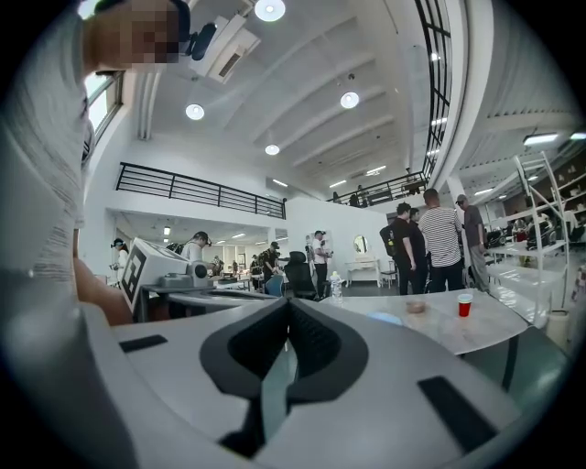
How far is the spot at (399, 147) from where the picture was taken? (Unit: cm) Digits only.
557.2
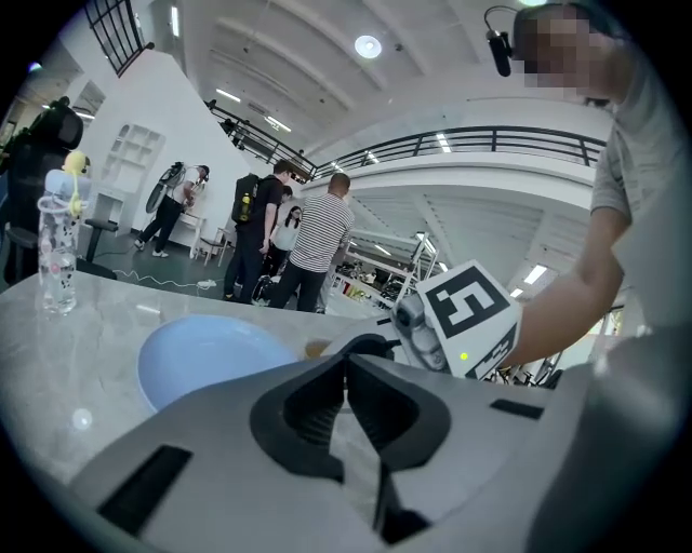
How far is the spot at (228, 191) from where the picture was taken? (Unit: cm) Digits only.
277.2
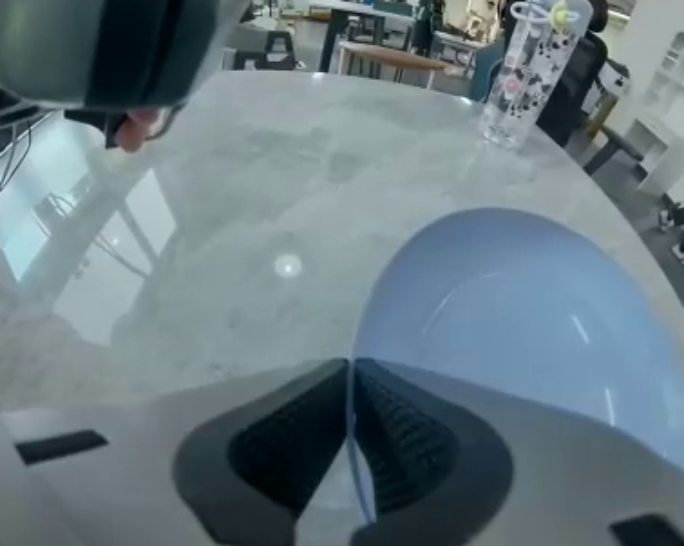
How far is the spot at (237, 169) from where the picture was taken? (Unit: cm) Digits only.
23.1
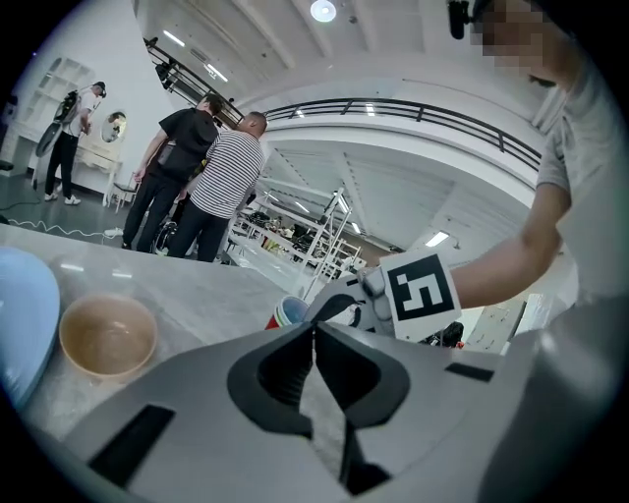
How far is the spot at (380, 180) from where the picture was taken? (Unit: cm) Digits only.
263.8
